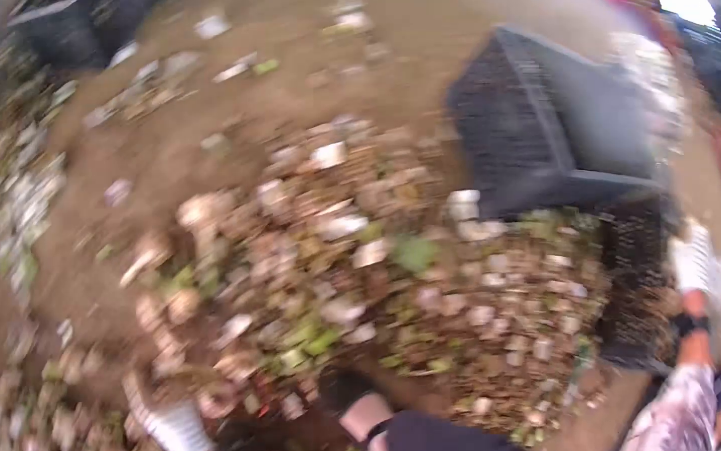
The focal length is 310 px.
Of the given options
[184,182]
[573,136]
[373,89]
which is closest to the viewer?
[573,136]

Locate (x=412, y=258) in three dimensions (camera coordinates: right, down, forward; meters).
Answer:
(0.083, 0.053, 0.496)

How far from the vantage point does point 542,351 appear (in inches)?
18.77

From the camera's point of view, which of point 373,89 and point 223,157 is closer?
point 223,157

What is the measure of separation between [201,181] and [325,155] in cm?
20.6

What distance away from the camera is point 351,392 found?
1.421ft

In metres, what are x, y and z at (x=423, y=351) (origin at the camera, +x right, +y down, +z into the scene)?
(0.108, 0.217, 0.494)

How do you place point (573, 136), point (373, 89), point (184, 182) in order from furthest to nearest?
point (373, 89)
point (184, 182)
point (573, 136)

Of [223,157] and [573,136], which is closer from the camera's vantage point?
[573,136]

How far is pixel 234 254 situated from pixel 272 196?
106mm

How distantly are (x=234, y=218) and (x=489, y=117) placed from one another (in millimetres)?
447

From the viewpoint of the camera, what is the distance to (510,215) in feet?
1.76

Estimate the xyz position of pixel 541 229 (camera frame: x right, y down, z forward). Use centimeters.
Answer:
(34.5, 0.7, 52.1)

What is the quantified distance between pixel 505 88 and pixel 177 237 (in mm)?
561

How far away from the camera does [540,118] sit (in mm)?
360

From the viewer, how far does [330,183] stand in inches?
18.07

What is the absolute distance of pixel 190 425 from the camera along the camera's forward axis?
244 millimetres

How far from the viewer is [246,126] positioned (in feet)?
1.57

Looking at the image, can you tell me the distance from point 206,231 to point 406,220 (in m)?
0.32

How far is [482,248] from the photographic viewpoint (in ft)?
1.80

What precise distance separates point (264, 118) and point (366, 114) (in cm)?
18.0

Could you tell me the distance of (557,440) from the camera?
1.718 feet
